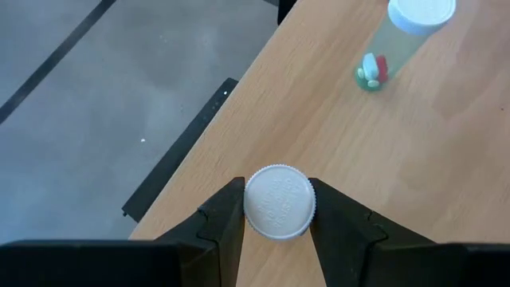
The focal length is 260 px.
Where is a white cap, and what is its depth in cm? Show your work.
Pixel: (279, 191)
Edge pixels: (279, 165), (279, 239)
Size in pixels = 239 − 165 = 74 px
True size ≈ 2.5 cm
Distance = focal length × true size ÷ size in pixels = 260 × 2.5 ÷ 74 = 8.8 cm
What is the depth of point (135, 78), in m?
1.056
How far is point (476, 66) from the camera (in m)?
0.161
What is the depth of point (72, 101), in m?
1.047
